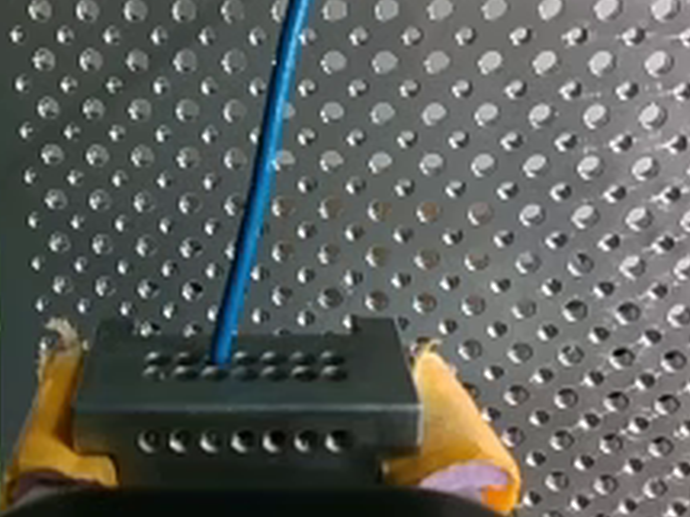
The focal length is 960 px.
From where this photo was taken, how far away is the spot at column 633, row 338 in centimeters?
41.6
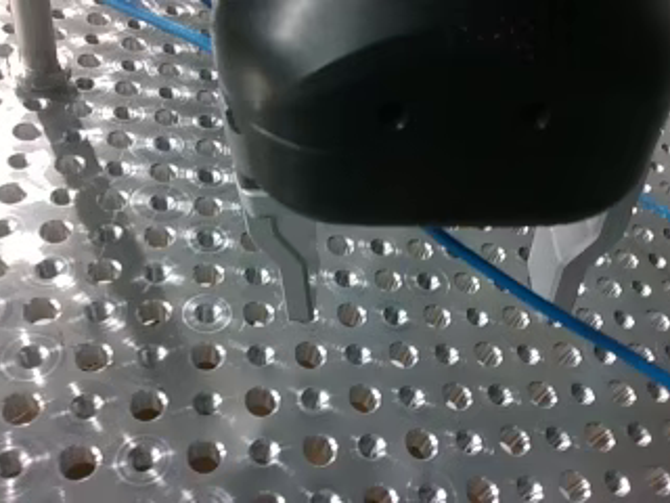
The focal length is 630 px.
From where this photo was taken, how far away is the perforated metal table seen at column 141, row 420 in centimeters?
16.2
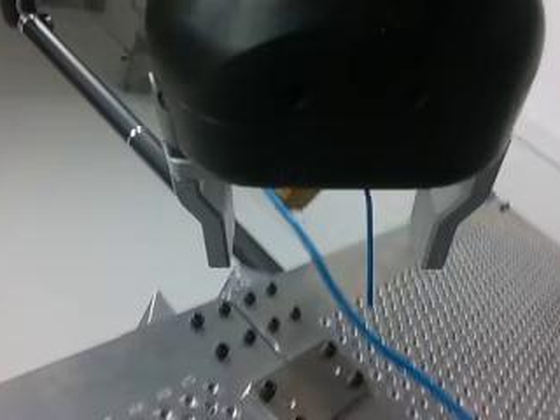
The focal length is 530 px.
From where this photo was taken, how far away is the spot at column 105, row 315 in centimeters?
129.8
